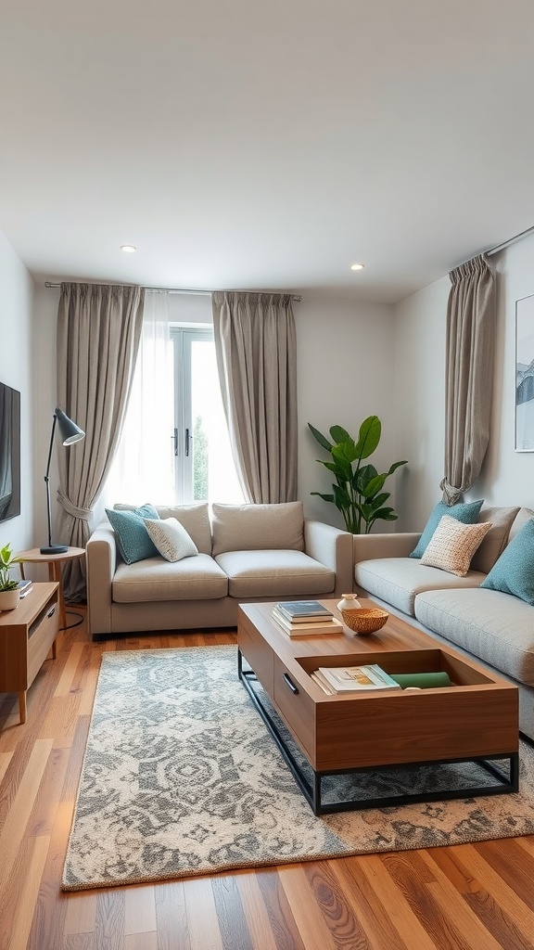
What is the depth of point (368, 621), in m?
2.686
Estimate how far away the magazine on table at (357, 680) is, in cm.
224.0
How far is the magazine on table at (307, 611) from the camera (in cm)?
291.6
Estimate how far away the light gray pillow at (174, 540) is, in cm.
439.5
